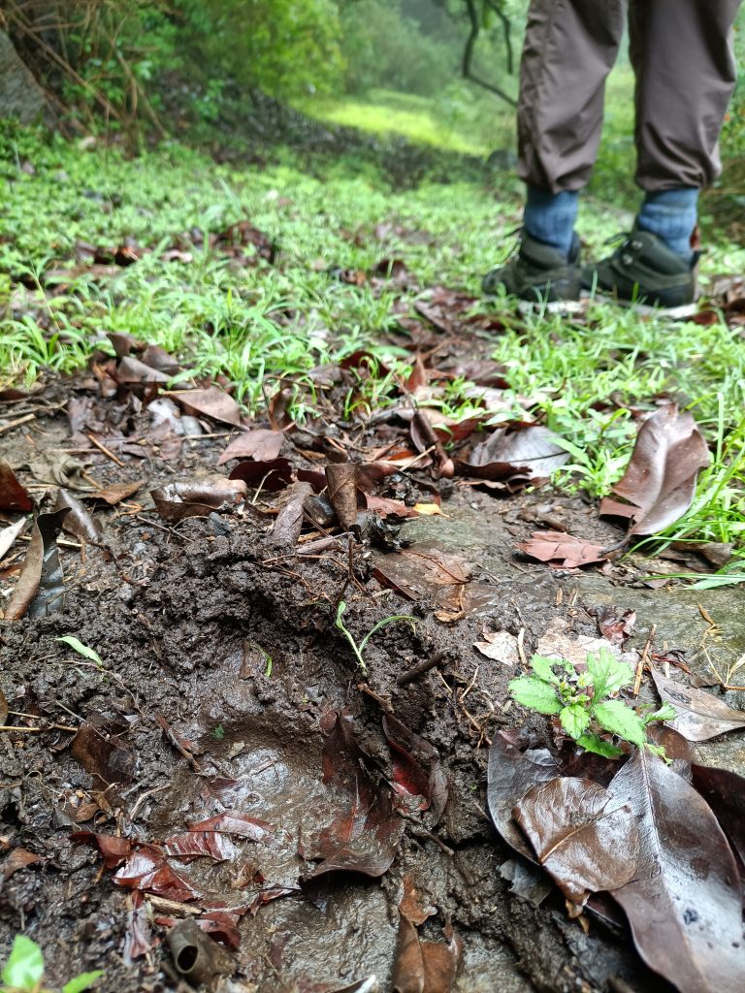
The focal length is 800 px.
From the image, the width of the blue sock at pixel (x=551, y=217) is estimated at 0.11 m.
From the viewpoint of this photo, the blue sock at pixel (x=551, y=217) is 1.49 m away.
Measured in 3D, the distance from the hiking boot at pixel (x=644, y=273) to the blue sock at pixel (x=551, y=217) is 0.20 m.
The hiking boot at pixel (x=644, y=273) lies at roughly 1.50 m from the camera.
